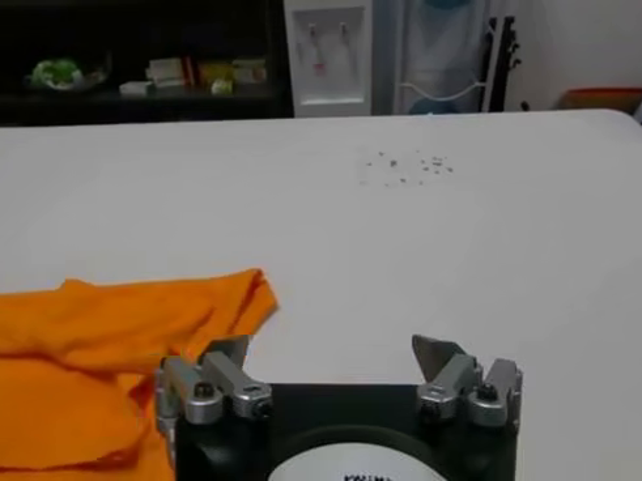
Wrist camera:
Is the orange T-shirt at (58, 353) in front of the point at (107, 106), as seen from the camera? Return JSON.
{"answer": true}

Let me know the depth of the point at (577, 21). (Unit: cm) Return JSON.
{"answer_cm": 169.4}

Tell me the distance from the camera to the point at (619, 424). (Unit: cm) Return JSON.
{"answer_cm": 27.7}

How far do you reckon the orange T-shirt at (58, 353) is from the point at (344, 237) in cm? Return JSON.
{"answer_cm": 27.3}

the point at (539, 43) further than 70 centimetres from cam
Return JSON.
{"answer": true}

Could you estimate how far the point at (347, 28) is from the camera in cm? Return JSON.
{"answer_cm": 147.0}

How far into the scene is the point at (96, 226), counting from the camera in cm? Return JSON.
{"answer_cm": 48.7}

